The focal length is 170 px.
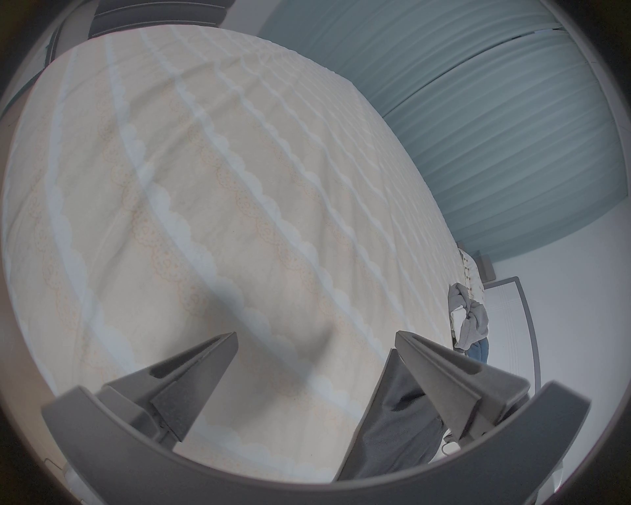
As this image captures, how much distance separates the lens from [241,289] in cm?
11.2

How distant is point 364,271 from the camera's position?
0.20 metres

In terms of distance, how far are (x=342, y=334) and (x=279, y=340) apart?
68 mm

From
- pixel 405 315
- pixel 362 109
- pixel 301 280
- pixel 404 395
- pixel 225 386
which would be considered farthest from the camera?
pixel 362 109

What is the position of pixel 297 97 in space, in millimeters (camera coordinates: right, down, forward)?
(-32, -296, 254)

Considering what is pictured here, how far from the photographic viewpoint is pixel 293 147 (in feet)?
0.65

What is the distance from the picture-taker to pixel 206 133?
0.13m

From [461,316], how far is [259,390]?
59.8 cm

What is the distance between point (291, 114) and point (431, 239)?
0.55 m

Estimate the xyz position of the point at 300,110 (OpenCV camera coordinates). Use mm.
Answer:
(-23, -245, 241)

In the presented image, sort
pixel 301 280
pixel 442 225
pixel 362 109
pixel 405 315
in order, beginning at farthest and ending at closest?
pixel 442 225
pixel 362 109
pixel 405 315
pixel 301 280

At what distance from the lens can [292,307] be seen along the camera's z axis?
13.3cm

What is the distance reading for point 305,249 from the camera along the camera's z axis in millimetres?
160

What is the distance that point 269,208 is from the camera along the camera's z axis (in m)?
0.15

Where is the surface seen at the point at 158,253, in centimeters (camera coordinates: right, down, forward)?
(-9.7, 0.1, 8.3)

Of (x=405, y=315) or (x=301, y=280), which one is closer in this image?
(x=301, y=280)

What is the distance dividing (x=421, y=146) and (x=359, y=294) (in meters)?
1.48

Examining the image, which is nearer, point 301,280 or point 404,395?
point 301,280

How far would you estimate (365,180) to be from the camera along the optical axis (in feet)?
0.96

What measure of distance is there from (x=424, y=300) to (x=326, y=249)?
0.28 m

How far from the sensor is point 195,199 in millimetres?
108

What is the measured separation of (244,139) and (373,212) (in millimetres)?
215
